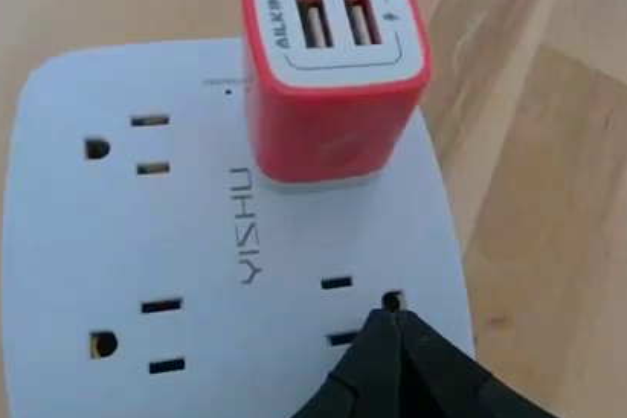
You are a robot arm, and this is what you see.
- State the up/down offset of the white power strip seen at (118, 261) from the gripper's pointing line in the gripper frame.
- up 1.7 centimeters
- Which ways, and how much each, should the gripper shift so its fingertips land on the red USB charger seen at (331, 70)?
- left 1.3 centimeters; up 5.5 centimeters; back 0.4 centimeters
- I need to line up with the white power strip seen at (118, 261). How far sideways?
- left 6.0 centimeters
